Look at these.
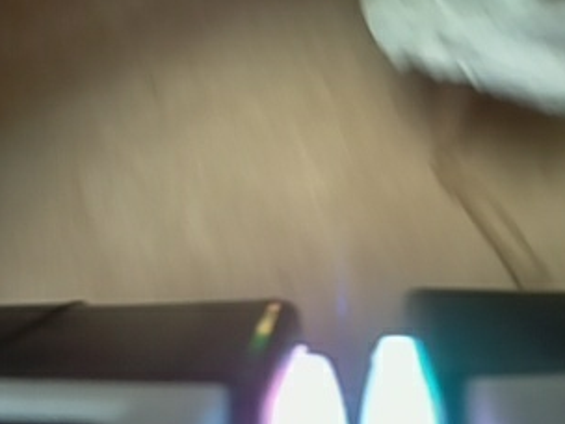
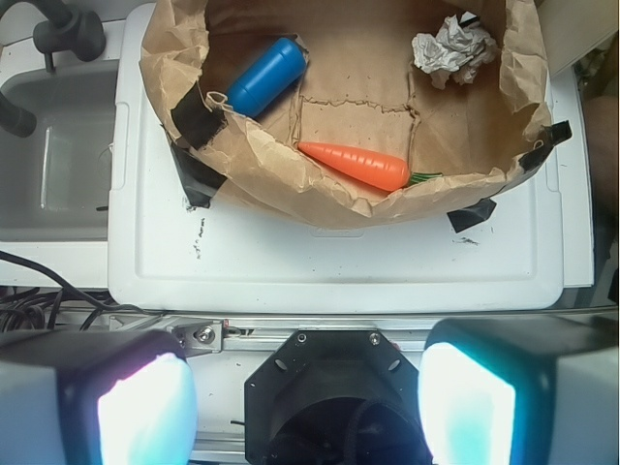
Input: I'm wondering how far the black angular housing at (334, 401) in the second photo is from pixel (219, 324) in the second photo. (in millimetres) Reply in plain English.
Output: Close to 120 millimeters.
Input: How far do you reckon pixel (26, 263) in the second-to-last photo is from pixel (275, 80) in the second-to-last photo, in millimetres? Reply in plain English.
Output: My estimate is 56 millimeters.
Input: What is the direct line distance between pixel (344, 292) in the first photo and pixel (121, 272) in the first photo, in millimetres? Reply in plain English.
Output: Somewhere around 40 millimeters.
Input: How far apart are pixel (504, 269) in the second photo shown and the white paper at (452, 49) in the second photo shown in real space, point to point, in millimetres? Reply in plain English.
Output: Best guess: 191 millimeters.
